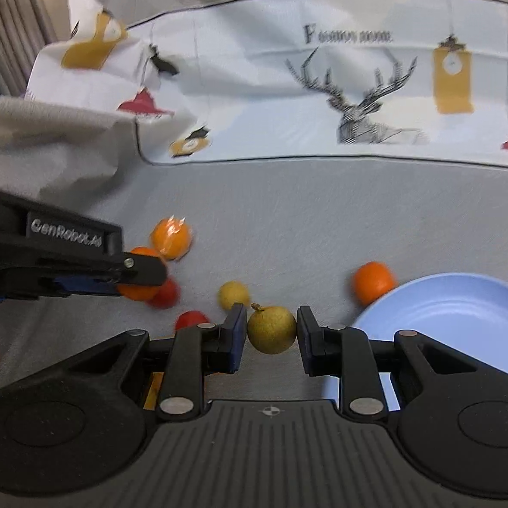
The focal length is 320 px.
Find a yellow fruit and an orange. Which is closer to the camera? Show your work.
Yellow fruit: at (271, 328), depth ≈ 12.6 cm
Orange: at (372, 281), depth ≈ 23.9 cm
Comparison: 12.6 < 23.9
Answer: yellow fruit
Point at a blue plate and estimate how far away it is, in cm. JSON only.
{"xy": [480, 316], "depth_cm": 21.5}
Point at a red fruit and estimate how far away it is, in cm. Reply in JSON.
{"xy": [168, 298], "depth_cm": 26.8}
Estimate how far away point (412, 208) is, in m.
0.311
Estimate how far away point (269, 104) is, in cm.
46.8
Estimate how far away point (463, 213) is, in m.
0.295
